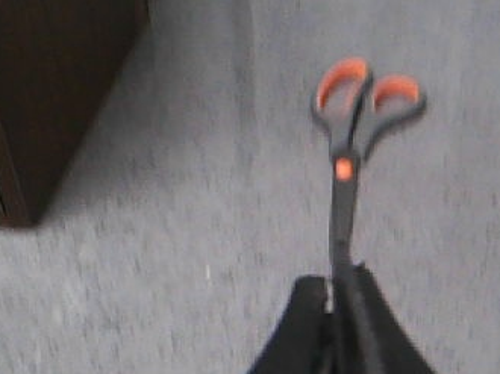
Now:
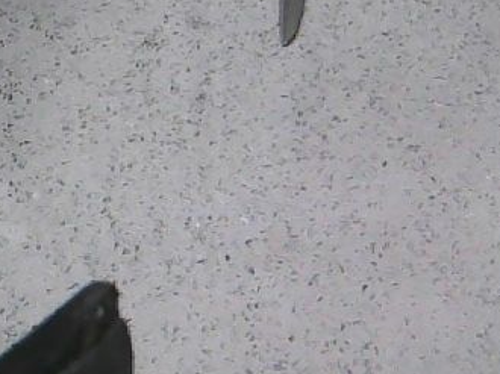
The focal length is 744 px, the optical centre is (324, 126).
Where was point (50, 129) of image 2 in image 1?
[149, 351]
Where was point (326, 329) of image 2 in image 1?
out of view
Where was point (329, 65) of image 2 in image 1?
hidden
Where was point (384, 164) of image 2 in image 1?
hidden
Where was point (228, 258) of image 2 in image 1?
out of view
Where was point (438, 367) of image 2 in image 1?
out of view
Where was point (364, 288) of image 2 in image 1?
out of view
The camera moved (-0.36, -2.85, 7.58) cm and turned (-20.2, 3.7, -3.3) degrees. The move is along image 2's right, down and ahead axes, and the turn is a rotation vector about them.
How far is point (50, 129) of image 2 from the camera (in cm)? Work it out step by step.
Match in image 1: (149, 351)
Lens distortion: small
With the camera's turn undone = (149, 351) rotated by (20.2, -3.7, 3.3) degrees = (100, 72)
Shift in y = 72 - 129 = -57 px
Pixels from centre = 72 - 126 = -54 px
Depth = (focal length * move down - pixels from centre * move ahead) / shift = (744 * (-2.85) - (-54) * 7.58) / (-57) = (-2120.4 - (-409.32)) / (-57) = -1711.08 / (-57) = 30.0 cm
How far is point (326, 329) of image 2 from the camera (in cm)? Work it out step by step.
Match in image 1: out of view, so can't triangulate
Depth ~ 26.5 cm
